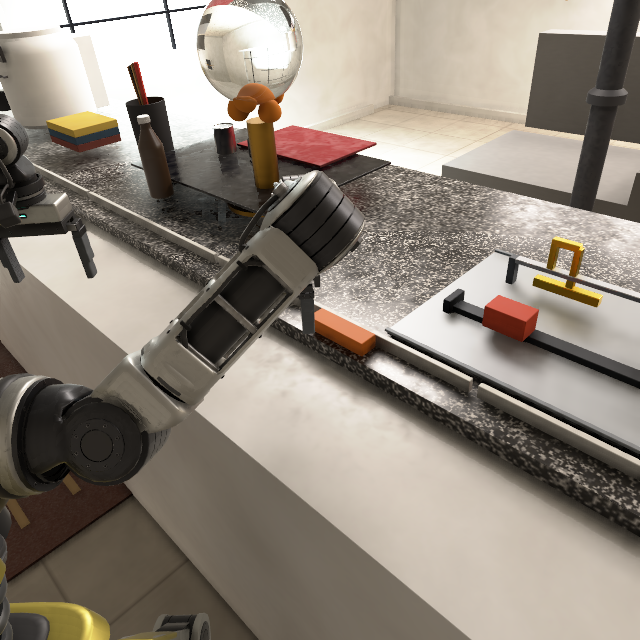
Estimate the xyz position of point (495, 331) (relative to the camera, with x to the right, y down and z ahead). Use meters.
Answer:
(0.329, 0.022, 0.982)

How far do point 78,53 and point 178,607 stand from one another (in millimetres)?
2291

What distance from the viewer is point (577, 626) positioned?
1.964 ft

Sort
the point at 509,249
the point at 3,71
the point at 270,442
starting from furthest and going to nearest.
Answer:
the point at 3,71, the point at 509,249, the point at 270,442

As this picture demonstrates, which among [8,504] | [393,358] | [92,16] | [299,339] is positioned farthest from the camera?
[92,16]

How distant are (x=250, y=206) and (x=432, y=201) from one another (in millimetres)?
537

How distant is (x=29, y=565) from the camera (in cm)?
165.1

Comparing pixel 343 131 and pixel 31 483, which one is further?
pixel 343 131

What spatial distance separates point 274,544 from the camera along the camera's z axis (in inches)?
37.45

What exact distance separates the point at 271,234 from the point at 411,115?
5.759 metres

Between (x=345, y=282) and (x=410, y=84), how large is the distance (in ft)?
18.290

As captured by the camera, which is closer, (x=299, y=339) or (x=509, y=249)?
(x=299, y=339)

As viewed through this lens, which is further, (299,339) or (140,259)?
(140,259)

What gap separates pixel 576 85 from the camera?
3.547 m

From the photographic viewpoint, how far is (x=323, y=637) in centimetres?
99.6

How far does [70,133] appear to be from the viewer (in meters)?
1.989

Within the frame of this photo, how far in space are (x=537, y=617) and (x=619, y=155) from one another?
335.8 centimetres

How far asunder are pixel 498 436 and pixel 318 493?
28.3 cm

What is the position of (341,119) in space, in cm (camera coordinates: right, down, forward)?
(23.0, -214.4, 560.6)

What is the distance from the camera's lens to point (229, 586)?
1.396m

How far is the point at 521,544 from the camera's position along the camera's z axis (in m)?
0.684

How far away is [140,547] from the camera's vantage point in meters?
1.690

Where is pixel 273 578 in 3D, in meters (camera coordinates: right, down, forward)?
(-0.094, 0.521, 1.058)
